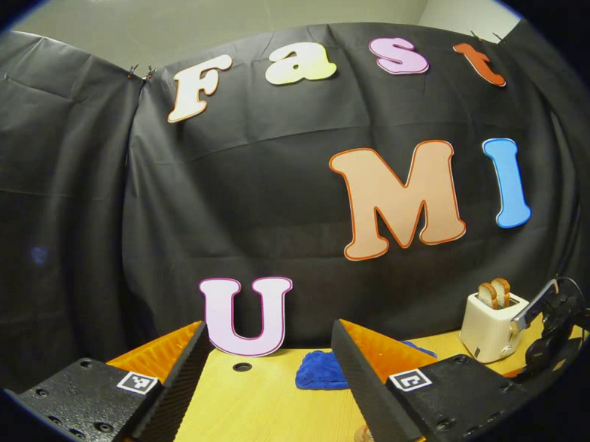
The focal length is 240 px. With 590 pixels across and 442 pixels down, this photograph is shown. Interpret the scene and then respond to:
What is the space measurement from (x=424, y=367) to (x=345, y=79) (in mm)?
778

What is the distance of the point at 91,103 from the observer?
59.4 centimetres

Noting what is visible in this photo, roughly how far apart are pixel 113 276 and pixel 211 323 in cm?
41.0

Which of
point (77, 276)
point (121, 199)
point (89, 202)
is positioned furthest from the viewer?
point (121, 199)

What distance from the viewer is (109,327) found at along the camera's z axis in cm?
55.6

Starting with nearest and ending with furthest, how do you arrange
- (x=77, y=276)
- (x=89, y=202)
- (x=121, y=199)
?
(x=77, y=276) < (x=89, y=202) < (x=121, y=199)

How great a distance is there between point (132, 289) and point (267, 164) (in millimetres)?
704

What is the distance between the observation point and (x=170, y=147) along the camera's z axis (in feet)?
2.34

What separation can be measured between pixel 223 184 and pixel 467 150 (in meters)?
0.71

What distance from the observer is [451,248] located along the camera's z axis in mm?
537

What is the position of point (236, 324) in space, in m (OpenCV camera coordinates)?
(-0.170, 0.356, 0.643)

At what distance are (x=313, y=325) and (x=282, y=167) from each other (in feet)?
1.65

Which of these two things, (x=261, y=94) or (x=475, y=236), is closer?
(x=475, y=236)

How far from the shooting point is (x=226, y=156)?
653 mm

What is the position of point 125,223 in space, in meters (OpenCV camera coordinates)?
(-0.615, 0.012, 0.711)

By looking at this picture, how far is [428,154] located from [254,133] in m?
0.49

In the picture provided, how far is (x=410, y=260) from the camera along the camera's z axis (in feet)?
1.82

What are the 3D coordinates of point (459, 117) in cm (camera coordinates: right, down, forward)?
(49.1, -33.4, 51.0)

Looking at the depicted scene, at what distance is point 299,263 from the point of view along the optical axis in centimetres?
61.3

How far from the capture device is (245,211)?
63.7 cm

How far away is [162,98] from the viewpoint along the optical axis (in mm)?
798

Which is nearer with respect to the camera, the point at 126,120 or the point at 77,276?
the point at 77,276
